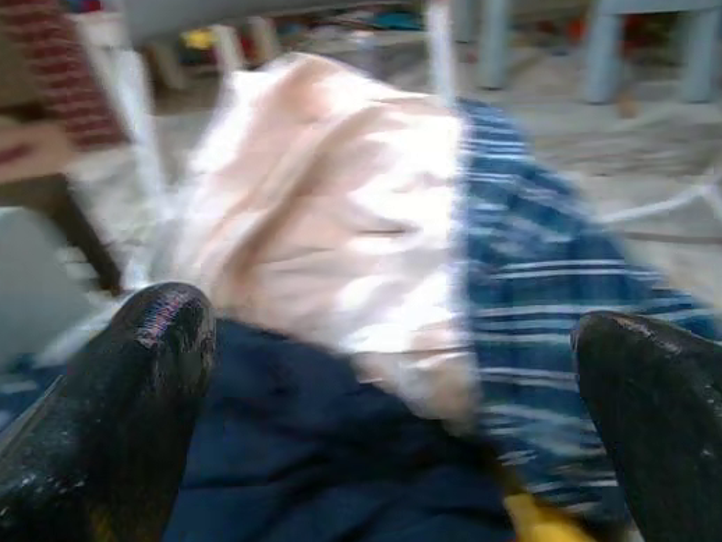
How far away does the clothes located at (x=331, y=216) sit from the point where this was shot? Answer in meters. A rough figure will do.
0.29 meters
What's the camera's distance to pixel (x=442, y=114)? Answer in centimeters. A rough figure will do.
28 centimeters
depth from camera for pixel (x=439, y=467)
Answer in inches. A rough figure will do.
10 inches
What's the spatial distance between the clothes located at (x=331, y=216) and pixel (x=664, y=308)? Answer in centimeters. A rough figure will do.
16 centimeters
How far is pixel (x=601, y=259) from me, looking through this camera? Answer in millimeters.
215 millimeters
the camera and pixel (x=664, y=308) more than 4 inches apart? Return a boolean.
true
